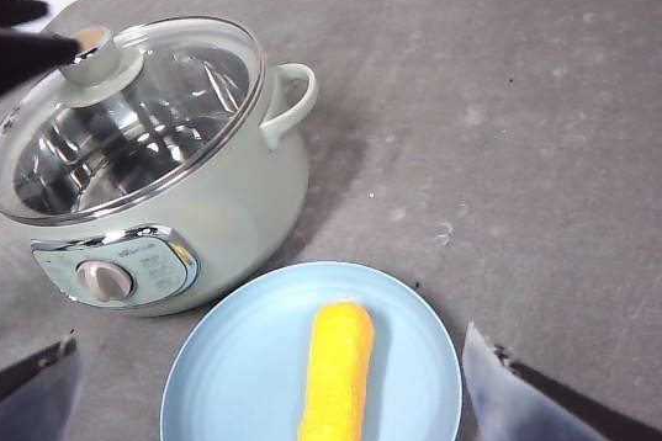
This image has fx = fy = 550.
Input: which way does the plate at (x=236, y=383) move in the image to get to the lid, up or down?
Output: up
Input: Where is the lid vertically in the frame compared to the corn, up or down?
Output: up
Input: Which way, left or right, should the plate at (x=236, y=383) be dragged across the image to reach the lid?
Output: left
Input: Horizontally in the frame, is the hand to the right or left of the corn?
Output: left
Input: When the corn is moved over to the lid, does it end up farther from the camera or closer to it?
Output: farther
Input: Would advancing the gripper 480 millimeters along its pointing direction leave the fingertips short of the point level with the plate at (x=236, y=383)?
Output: No
